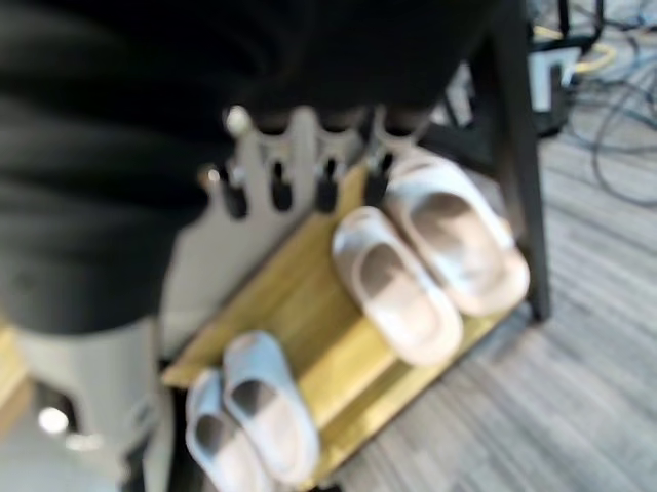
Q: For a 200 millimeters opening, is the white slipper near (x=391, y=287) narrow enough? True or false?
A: True.
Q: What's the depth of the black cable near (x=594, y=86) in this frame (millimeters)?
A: ~824 millimeters.
